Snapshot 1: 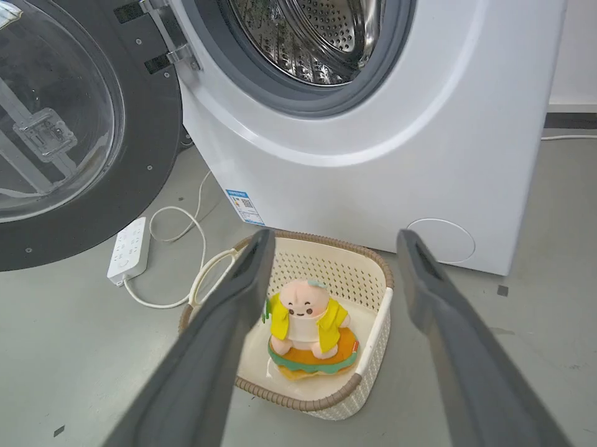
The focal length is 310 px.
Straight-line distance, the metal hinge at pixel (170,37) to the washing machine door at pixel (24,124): 23.8 centimeters.
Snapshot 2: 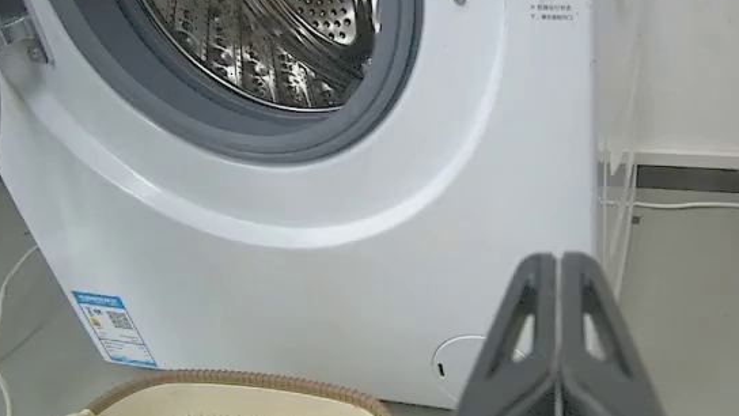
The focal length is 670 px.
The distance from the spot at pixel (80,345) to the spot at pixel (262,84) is 52.3 centimeters.
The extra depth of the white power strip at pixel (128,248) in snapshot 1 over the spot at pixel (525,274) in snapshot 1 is 41.0 centimeters.
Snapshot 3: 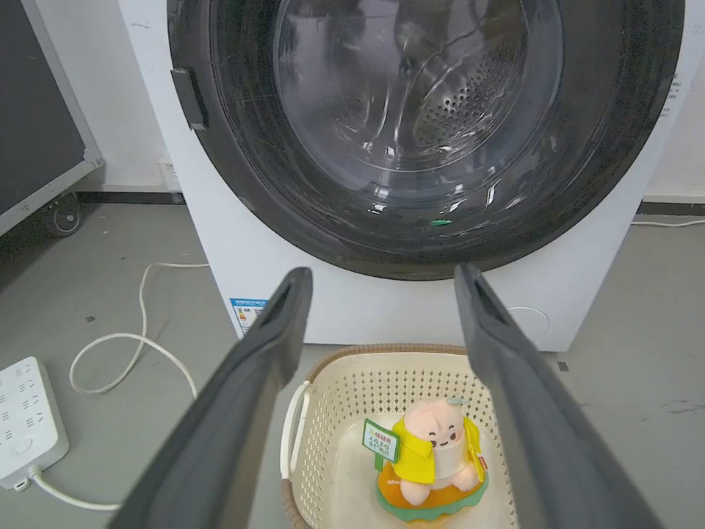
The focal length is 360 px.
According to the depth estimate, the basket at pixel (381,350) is 50.6 centimeters from the camera.
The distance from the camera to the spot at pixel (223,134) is 41.2 centimeters.
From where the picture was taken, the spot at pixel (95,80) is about 99.0 centimeters away.
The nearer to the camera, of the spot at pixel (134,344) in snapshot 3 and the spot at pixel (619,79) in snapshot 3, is the spot at pixel (619,79) in snapshot 3.
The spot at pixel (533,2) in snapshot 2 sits 44.1 centimeters from the camera.
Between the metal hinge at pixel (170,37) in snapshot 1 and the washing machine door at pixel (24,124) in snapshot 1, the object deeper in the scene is the metal hinge.
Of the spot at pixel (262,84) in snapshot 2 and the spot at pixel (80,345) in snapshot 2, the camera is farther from the spot at pixel (80,345) in snapshot 2.
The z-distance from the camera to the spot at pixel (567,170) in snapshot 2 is 49.4 centimeters.
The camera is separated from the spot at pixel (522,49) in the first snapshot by 26.0 centimeters.
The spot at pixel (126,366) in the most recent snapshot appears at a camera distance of 71.4 centimeters.
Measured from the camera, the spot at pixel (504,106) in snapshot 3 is 40.5 centimeters away.
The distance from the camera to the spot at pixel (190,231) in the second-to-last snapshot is 70.5 centimeters.
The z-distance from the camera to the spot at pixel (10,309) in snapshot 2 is 111.8 centimeters.
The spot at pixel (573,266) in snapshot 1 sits 47.6 centimeters from the camera.
